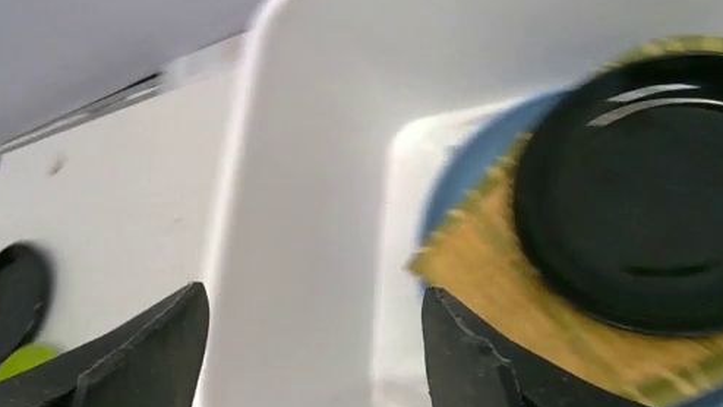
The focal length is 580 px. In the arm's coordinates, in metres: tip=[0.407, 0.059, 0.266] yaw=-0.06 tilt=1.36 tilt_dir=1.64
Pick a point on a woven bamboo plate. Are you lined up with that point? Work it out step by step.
Woven bamboo plate: pixel (543, 299)
Where the gripper would land if lowered vertically: (500, 391)
Offset right in the picture ≈ 0.025 m
Offset up in the picture ≈ 0.044 m
Picture right, in the arm's axes = (cos(yaw), sin(yaw)) = (cos(-0.06), sin(-0.06)) = (0.998, -0.060)
Picture up, in the arm's axes = (-sin(yaw), cos(yaw)) = (0.060, 0.998)
Move = offset right * picture right + offset up * picture up = 0.025 * (0.998, -0.060) + 0.044 * (0.060, 0.998) = (0.028, 0.042) m
Target = tip + move = (0.407, 0.059) + (0.028, 0.042) = (0.435, 0.101) m
Distance to move = sqrt(0.028^2 + 0.042^2) = 0.050 m
Lined up (within 0.02 m)? 0.050 >= 0.02, so no
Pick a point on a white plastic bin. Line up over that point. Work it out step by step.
White plastic bin: pixel (309, 211)
Where the gripper would land if lowered vertically: (500, 391)
Offset right in the picture ≈ -0.098 m
Offset up in the picture ≈ 0.111 m
Picture right, in the arm's axes = (cos(yaw), sin(yaw)) = (cos(-0.06), sin(-0.06)) = (0.998, -0.060)
Picture up, in the arm's axes = (-sin(yaw), cos(yaw)) = (0.060, 0.998)
Move = offset right * picture right + offset up * picture up = -0.098 * (0.998, -0.060) + 0.111 * (0.060, 0.998) = (-0.091, 0.117) m
Target = tip + move = (0.407, 0.059) + (-0.091, 0.117) = (0.316, 0.176) m
Distance to move = sqrt((-0.091)^2 + 0.117^2) = 0.148 m
Lined up to begin with (within 0.02 m)? 0.148 >= 0.02, so no
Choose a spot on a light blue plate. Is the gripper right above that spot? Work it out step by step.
Light blue plate: pixel (470, 160)
Where the gripper would land if lowered vertically: (500, 391)
Offset right in the picture ≈ -0.009 m
Offset up in the picture ≈ 0.144 m
Picture right, in the arm's axes = (cos(yaw), sin(yaw)) = (cos(-0.06), sin(-0.06)) = (0.998, -0.060)
Picture up, in the arm's axes = (-sin(yaw), cos(yaw)) = (0.060, 0.998)
Move = offset right * picture right + offset up * picture up = -0.009 * (0.998, -0.060) + 0.144 * (0.060, 0.998) = (0.000, 0.144) m
Target = tip + move = (0.407, 0.059) + (0.000, 0.144) = (0.407, 0.203) m
Distance to move = sqrt(0.000^2 + 0.144^2) = 0.144 m
Lined up (within 0.02 m)? 0.144 >= 0.02, so no
